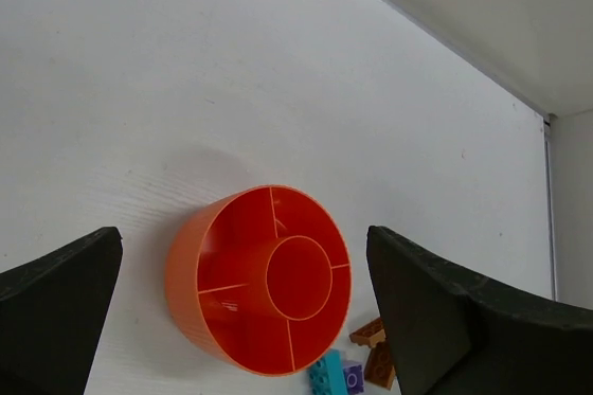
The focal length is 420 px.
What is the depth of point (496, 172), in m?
0.70
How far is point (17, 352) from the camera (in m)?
0.09
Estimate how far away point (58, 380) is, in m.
0.10
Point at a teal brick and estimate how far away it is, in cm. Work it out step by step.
Pixel: (325, 374)
Edges: (312, 388), (344, 382)
Size in pixels = sqrt((344 - 312)**2 + (388 - 382)**2) = 33 px
Real size ~ 3.5 cm
Depth = focal length * real size / size in pixels = 420 * 3.5 / 33 = 44.5 cm
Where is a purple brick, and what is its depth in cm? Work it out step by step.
Pixel: (354, 379)
Edges: (351, 361), (356, 393)
Size in pixels = sqrt((356 - 351)**2 + (393 - 361)**2) = 32 px
Real size ~ 3.6 cm
Depth = focal length * real size / size in pixels = 420 * 3.6 / 32 = 47.2 cm
